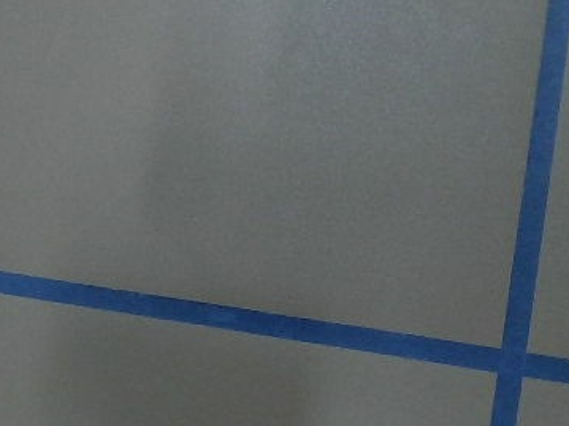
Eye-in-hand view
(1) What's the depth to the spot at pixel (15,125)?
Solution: 32.6cm
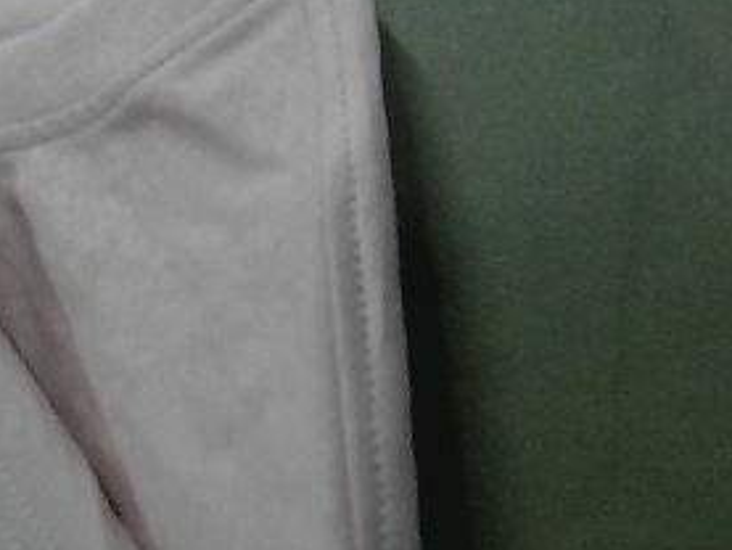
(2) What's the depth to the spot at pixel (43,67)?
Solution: 21.7cm
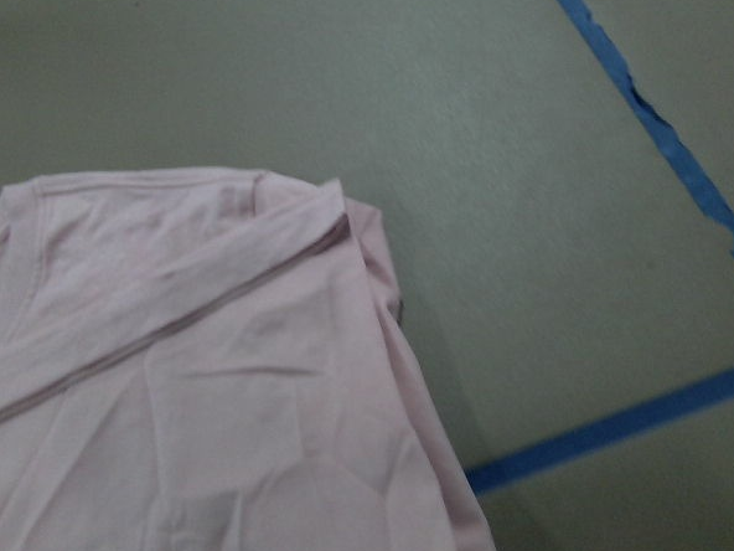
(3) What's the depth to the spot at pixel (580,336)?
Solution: 22.7cm
